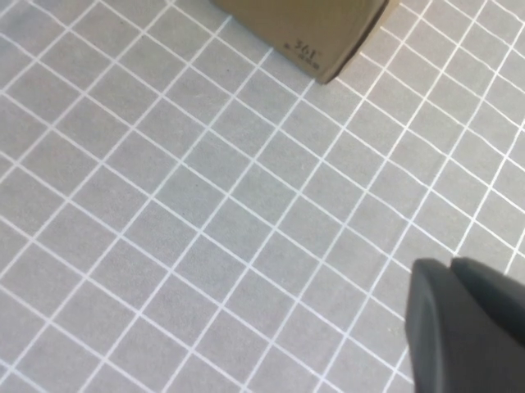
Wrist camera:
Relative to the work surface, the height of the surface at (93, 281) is 0.0 in.
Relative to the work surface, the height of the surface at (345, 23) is 3.3 in.
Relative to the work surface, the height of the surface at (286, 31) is 1.3 in.
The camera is 15.2 in above the work surface.
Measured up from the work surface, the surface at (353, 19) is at 3.7 in.
